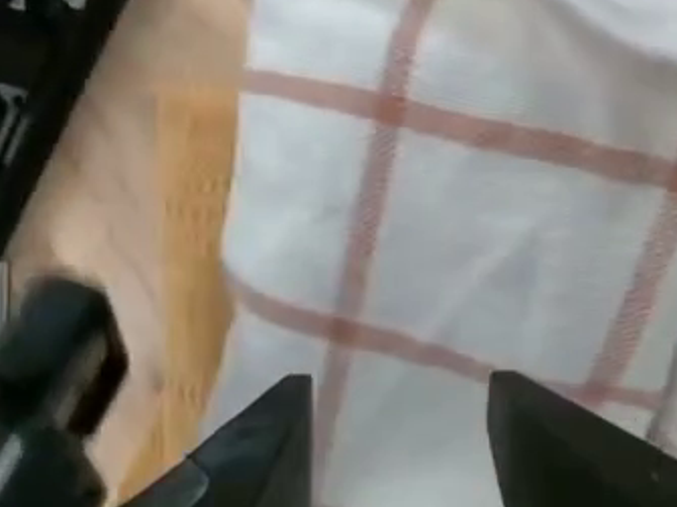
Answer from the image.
How far would I have to move to get from the spot at (395,249) to the spot at (219,59) in a straight line (centimetres)? Digits only. 14.3
Checking: how far is the spot at (395,249) from my camera right now (centimetres)? Digits only. 19.8
Measure the spot at (154,3) to the spot at (510,49), straight line. Give it in centimetres. Digits only. 20.6
Could you estimate how far the spot at (603,380) is from the camera (centimetres)? Digits only. 18.0
Give the depth of the spot at (510,49) relative to the camera. Give it in centimetres. Digits only. 17.6
Can you measure the spot at (407,453) to the spot at (95,37) (centimetres)? Digits only. 25.9
